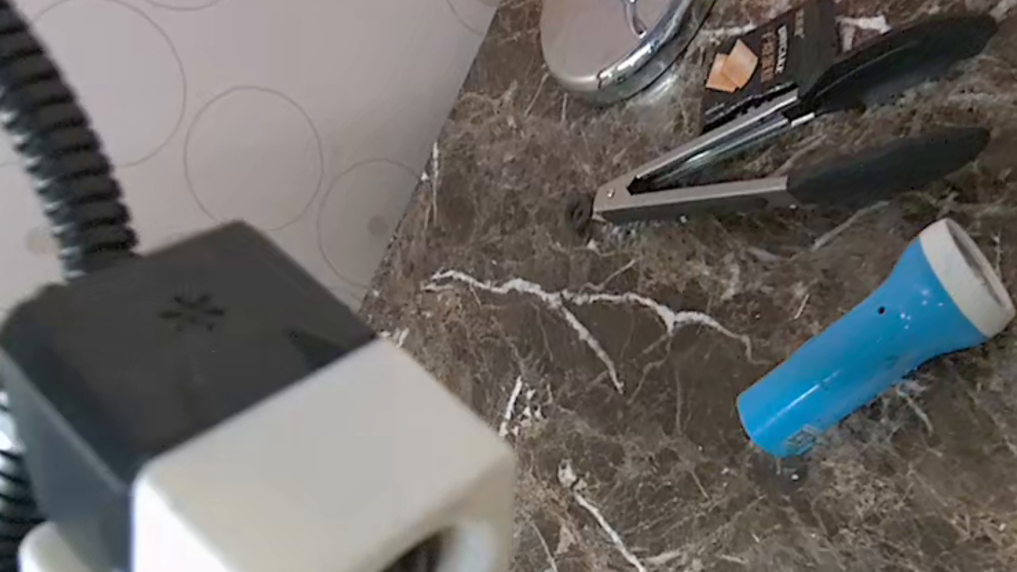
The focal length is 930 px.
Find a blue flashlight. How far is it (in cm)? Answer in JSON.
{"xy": [937, 307], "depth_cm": 35.7}
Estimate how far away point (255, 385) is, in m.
0.087
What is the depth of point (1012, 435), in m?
0.368
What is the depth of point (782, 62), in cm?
48.0
